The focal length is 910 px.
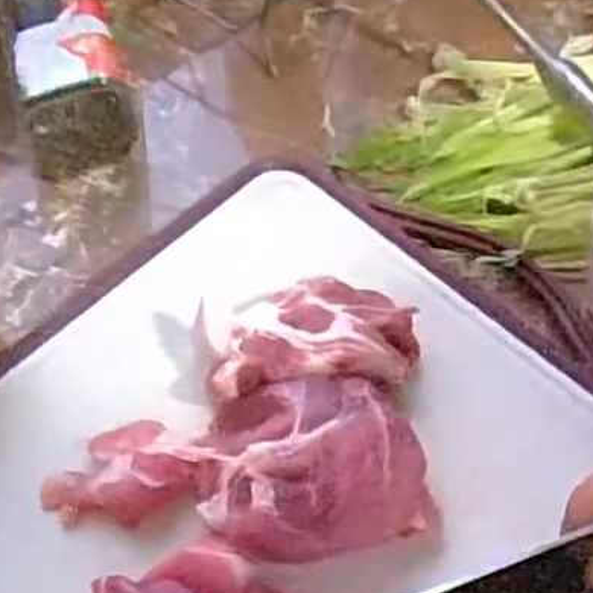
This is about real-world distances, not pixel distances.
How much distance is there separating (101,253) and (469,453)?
0.229 meters

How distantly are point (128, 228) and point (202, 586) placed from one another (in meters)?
0.222

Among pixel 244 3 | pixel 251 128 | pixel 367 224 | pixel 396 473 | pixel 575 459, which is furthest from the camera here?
pixel 244 3

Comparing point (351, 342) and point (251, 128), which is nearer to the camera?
point (351, 342)

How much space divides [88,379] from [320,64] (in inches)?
11.18

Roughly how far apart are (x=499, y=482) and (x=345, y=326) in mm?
110

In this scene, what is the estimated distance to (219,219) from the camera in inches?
20.20

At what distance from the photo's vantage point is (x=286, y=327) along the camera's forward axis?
0.428 meters

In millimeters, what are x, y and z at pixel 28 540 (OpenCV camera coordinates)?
(-121, 110, 399)

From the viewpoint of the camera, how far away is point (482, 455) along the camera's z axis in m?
0.453

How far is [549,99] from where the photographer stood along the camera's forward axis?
0.569m

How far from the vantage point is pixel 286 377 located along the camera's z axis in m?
0.418

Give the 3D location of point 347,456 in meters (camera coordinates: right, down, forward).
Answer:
(0.022, 0.071, 0.395)

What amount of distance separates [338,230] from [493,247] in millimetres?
88

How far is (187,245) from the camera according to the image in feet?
1.629

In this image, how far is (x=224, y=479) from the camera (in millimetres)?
398

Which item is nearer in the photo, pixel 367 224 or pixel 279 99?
pixel 367 224

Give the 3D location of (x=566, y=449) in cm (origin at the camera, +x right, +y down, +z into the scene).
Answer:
(13.5, 7.6, 45.2)

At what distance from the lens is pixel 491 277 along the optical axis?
0.513 m

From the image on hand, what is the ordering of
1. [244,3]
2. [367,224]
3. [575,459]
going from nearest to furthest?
[575,459] < [367,224] < [244,3]

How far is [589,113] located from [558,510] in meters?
0.241

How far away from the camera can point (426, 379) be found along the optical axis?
0.471 metres
